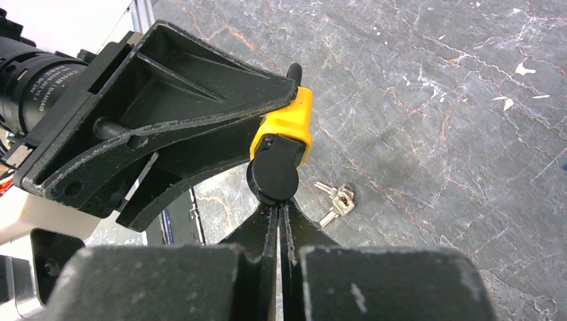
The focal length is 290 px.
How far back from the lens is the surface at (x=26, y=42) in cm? 20.8 centimetres
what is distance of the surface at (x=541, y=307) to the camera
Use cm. 17.5 centimetres
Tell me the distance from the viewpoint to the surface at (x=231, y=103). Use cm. 14.5 centimetres
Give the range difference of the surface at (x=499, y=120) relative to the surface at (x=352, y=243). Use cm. -4.8 centimetres
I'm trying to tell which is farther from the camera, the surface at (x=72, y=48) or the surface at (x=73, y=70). the surface at (x=72, y=48)
